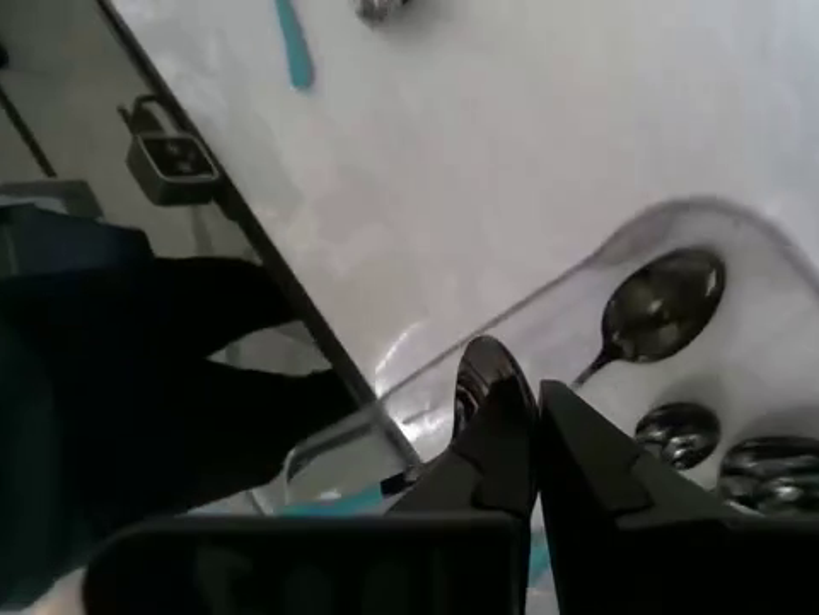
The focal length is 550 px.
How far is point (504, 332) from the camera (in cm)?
31.9
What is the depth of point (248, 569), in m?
0.034
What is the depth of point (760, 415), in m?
0.257
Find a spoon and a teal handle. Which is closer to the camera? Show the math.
Spoon: pixel (662, 304), depth ≈ 26.4 cm
Teal handle: pixel (302, 74), depth ≈ 35.3 cm
Depths: 26.4 < 35.3
Answer: spoon
